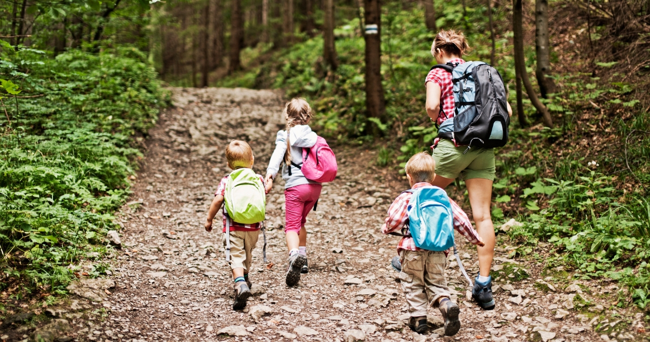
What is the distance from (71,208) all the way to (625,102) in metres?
7.47

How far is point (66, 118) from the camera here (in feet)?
23.3

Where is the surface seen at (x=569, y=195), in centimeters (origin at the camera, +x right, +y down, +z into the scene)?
(291, 29, 488)

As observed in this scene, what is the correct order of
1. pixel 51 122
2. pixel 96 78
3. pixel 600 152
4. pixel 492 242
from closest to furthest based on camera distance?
pixel 492 242, pixel 600 152, pixel 51 122, pixel 96 78

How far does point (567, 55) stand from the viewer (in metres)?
7.70

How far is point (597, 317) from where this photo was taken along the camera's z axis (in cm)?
332

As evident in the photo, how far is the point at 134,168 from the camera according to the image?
726 centimetres

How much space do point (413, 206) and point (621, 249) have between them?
2299 millimetres

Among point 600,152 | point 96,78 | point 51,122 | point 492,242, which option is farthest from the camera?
point 96,78

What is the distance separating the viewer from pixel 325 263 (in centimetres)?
497

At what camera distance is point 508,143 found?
6.42 metres

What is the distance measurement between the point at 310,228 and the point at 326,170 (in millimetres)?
2095

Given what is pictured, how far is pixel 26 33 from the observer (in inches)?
275

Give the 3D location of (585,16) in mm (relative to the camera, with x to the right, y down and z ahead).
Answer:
(4859, -2871, 7648)

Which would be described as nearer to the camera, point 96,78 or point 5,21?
point 5,21

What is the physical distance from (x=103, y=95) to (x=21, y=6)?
282cm

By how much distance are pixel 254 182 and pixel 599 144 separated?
4.71 meters

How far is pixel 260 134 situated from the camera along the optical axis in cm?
1015

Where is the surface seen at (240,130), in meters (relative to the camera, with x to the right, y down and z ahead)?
(-2.11, -1.02, 10.23)

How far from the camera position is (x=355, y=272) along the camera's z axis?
4.69m

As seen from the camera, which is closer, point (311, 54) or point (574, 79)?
point (574, 79)

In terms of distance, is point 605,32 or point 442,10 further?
point 442,10

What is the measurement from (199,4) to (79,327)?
22.9 m
